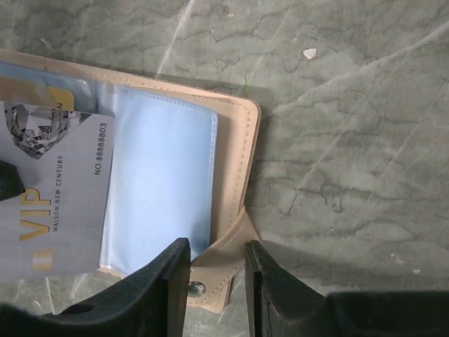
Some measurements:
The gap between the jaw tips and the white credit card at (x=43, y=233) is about 84 mm.
